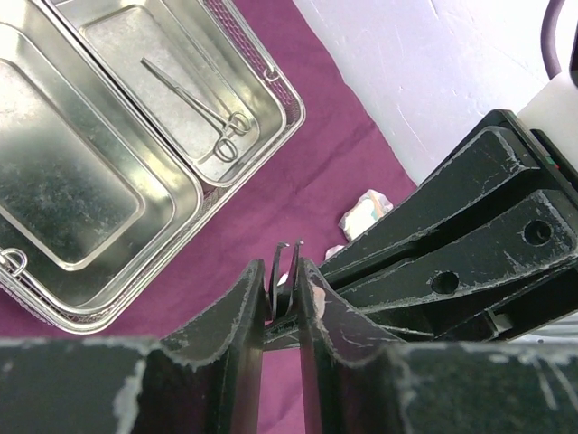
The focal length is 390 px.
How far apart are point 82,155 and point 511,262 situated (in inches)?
13.50

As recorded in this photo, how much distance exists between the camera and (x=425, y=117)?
0.672m

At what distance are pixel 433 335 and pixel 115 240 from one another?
0.281 metres

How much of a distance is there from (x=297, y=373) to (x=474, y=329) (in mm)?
320

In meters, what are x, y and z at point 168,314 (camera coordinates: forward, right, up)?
(0.364, -0.113, -0.091)

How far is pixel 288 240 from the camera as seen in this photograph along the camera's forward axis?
19.14 inches

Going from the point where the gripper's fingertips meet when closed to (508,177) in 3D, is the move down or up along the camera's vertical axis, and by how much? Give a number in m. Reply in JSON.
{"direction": "up", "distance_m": 0.032}

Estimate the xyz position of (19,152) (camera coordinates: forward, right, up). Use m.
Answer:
(0.311, -0.218, 0.052)

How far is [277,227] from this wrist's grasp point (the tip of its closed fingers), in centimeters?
33.0

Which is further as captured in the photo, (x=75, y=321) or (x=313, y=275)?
(x=75, y=321)

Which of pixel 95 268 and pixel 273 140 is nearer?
pixel 95 268

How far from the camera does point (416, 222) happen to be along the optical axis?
0.147 m

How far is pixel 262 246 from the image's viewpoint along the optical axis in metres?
0.456

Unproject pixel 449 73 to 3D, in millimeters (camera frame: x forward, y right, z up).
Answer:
(613, 251, 225)

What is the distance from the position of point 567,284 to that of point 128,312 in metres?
0.320

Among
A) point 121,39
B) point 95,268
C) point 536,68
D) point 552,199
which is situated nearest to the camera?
point 552,199

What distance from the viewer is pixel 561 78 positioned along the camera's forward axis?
138mm

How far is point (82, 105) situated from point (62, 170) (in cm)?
6.7

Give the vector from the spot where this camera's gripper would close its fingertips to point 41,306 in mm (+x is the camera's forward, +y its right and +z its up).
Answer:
(95, -153, -38)

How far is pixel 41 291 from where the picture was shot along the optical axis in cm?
25.9

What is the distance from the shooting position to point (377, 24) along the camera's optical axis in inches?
24.48

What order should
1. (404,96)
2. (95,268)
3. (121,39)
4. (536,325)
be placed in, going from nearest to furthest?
(536,325), (95,268), (121,39), (404,96)

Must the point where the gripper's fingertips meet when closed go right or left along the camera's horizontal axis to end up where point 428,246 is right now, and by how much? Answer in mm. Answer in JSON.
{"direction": "right", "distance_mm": 56}

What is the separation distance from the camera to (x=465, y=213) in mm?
140

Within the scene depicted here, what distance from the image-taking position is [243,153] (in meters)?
0.465

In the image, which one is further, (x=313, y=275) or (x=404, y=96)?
(x=404, y=96)

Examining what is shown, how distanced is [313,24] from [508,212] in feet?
2.045
